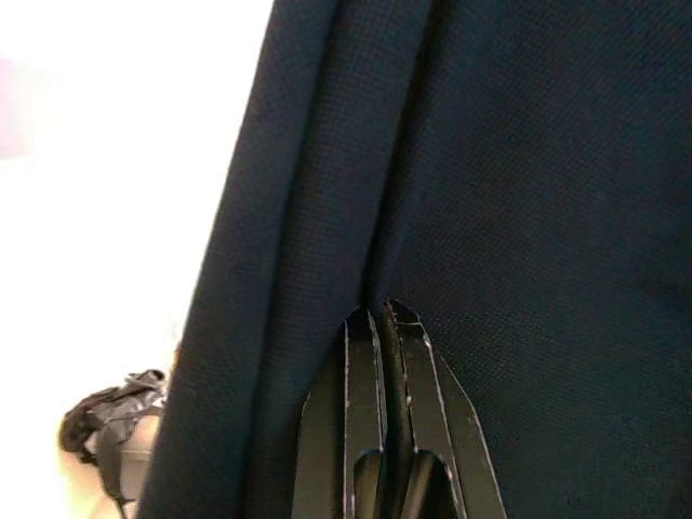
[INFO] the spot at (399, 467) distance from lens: 2.6 in.
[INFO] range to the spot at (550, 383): 4.1 in.
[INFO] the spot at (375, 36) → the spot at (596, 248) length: 2.7 in.
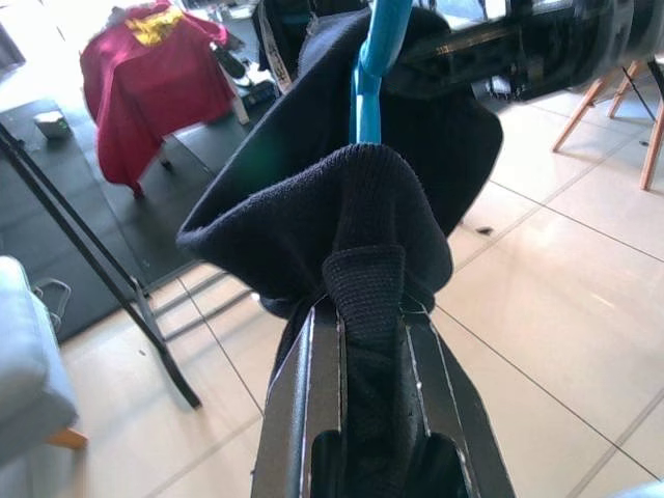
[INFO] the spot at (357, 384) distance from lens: 3.2 in.
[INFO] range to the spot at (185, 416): 40.9 in.
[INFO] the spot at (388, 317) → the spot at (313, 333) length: 0.6 in.
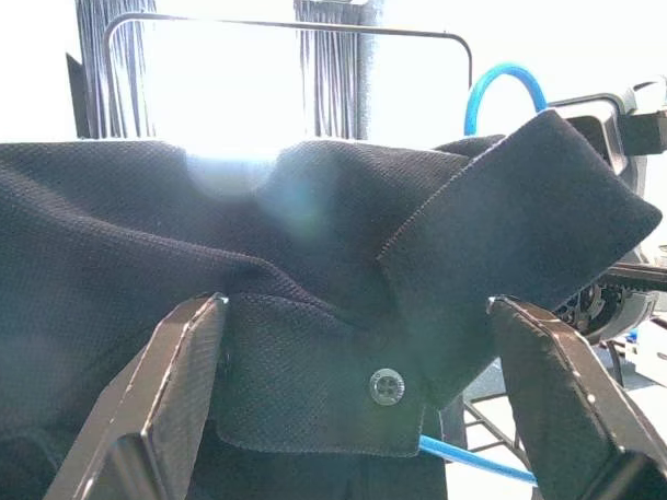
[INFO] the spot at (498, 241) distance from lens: 4.6 in.
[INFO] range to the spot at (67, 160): 4.1 in.
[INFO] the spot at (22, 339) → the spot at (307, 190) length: 3.0 in.
